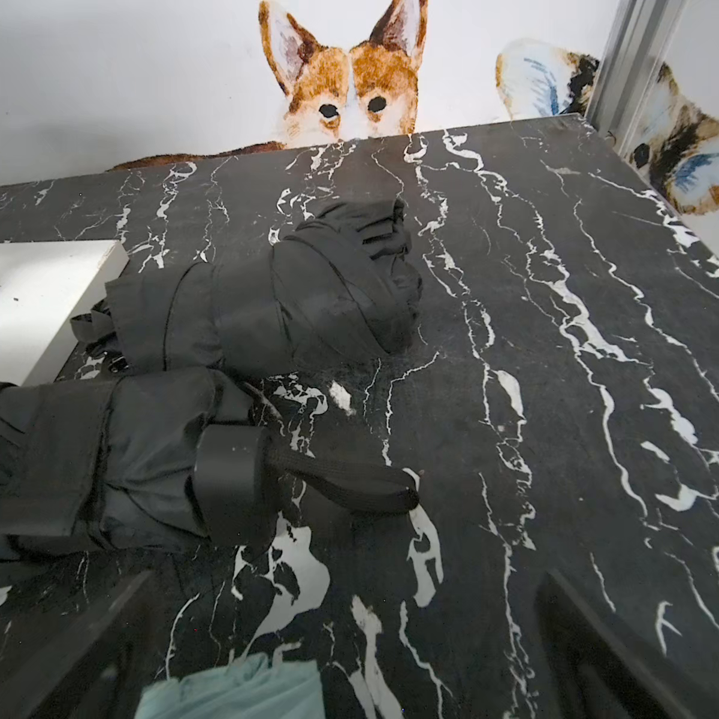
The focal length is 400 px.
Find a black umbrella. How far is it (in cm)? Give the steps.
Position in the image: (316, 305)
Edges: (86, 343), (413, 267)
Apparent span = sqrt((413 - 86)^2 + (343 - 267)^2) = 336 px
True span: about 15.7 cm
Distance = focal length * true span / apparent span = 400 * 15.7 / 336 = 18.7 cm
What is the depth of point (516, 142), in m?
0.361
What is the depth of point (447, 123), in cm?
41.1
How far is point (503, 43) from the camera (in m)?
0.375
